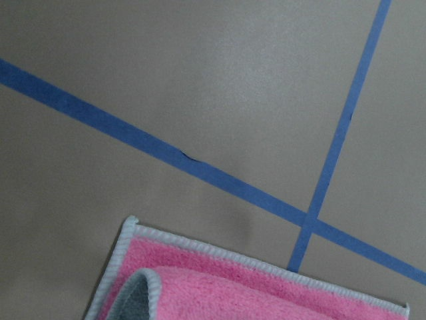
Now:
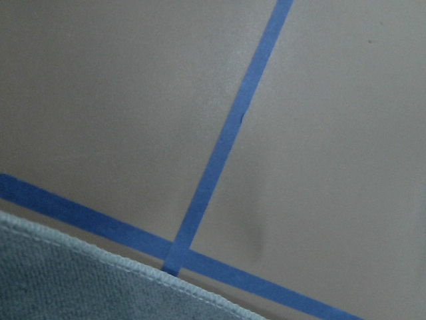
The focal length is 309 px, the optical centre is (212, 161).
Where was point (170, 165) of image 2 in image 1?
[303, 154]
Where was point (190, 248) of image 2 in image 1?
[316, 219]
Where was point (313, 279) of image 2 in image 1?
[399, 245]
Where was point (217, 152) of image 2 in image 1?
[333, 143]
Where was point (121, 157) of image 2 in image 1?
[271, 148]
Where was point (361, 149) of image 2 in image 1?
out of view
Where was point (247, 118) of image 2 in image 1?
[353, 115]
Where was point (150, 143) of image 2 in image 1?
[289, 137]
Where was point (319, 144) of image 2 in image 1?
[403, 135]
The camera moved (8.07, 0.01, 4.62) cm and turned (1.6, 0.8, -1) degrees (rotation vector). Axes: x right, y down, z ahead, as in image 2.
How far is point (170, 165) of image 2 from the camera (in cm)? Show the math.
Match in image 1: (303, 154)
Lens distortion: small
Corrected for the turn = (303, 154) rotated by (-1.6, -0.8, 1) degrees = (298, 164)
Disparity in x = 298 - 170 = 128 px
Pixels from centre = 298 - 212 = 86 px
Depth = (focal length · move right - pixels from centre · move ahead) / disparity = (309 · 8.07 - 86 · 4.62) / 128 = (2493.63 - 397.32) / 128 = 2096.31 / 128 = 16.4 cm
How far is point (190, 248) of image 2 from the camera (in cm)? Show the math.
Match in image 1: (316, 219)
Lens distortion: small
Corrected for the turn = (316, 219) rotated by (-1.6, -0.8, 1) degrees = (311, 229)
Disparity in x = 311 - 190 = 121 px
Pixels from centre = 311 - 212 = 99 px
Depth = (focal length · move right - pixels from centre · move ahead) / disparity = (309 · 8.07 - 99 · 4.62) / 121 = (2493.63 - 457.38) / 121 = 2036.25 / 121 = 16.8 cm
